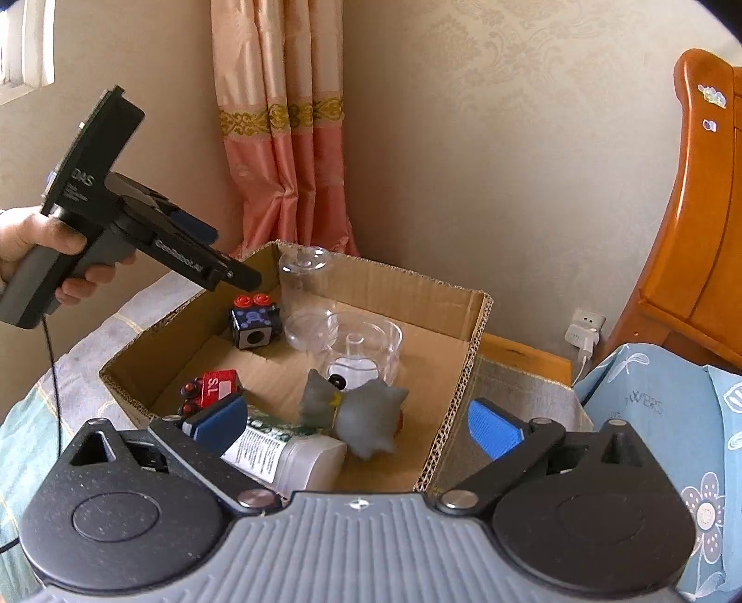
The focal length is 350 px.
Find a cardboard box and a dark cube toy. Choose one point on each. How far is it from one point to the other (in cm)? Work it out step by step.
Cardboard box: at (441, 319), depth ~ 34.9 cm
Dark cube toy: at (256, 325), depth ~ 31.6 cm
Offset across the image ~ 18.2 cm
Depth offset = 34.9 - 31.6 = 3.3 cm
Total distance = sqrt(offset across the image**2 + depth offset**2) = sqrt(18.2**2 + 3.3**2) = 18.5 cm
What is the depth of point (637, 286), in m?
0.521
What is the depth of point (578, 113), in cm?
51.6
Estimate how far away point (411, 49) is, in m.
0.618
